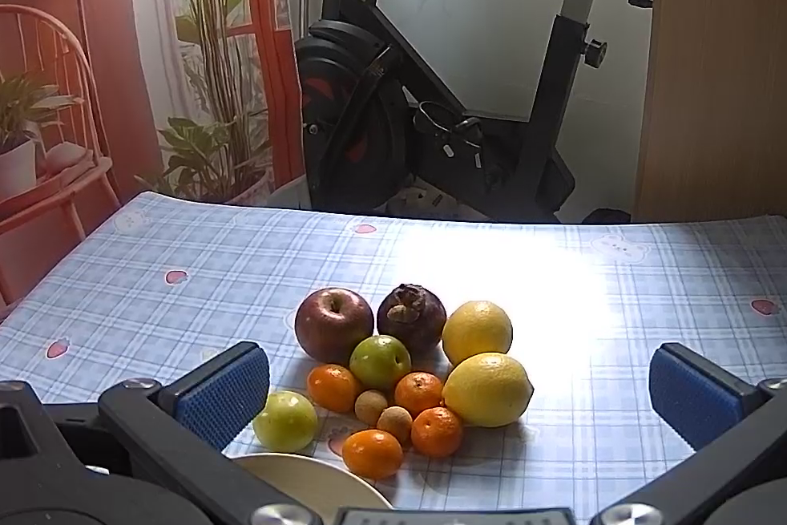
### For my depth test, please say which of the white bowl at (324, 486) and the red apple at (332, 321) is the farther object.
the red apple

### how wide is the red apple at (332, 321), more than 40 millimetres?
yes

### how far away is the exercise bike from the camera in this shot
1404 millimetres

